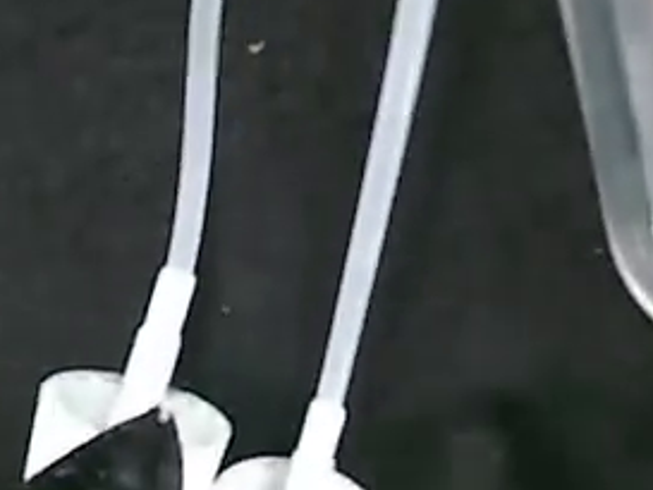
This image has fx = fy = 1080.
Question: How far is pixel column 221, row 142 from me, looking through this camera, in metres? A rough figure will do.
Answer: 0.13

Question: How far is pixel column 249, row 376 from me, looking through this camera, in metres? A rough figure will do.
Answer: 0.14

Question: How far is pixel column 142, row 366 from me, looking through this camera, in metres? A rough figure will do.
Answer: 0.13

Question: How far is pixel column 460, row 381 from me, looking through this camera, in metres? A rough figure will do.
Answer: 0.14

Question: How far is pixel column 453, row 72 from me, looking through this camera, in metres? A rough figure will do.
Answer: 0.13

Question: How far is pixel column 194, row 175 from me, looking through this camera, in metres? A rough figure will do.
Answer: 0.13

